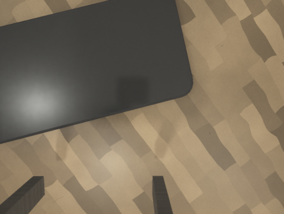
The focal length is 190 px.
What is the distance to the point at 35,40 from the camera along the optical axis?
12.6cm

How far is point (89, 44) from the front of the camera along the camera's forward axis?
0.127 m

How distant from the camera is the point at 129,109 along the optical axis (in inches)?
5.24

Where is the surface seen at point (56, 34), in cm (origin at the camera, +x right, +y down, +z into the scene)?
(-5.7, -4.8, 12.6)

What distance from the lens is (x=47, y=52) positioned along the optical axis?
0.416 feet

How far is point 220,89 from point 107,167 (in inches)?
4.06

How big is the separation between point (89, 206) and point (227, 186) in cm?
10.9

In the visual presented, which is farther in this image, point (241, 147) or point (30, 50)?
point (241, 147)

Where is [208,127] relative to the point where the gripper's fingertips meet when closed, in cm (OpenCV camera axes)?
(7.7, -3.2, 2.8)

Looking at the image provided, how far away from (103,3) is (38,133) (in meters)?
0.099

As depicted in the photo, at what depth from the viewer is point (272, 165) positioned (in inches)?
5.89

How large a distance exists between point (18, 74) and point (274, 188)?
209 mm

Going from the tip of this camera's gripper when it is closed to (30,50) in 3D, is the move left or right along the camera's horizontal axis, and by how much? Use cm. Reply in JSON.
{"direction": "left", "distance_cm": 4.8}

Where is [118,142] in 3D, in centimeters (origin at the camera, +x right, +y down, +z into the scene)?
(-1.8, 2.6, 14.2)

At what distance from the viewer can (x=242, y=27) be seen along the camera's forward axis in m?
0.140

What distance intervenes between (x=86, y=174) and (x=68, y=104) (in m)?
0.054

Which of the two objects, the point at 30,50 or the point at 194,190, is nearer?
the point at 30,50

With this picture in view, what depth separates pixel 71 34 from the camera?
4.98 inches

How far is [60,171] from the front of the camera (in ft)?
0.466

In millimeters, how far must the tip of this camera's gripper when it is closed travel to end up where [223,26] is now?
138

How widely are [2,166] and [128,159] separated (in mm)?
93

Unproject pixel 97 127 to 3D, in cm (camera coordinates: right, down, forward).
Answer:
(-3.3, 1.5, 14.1)

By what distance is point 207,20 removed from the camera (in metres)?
0.138
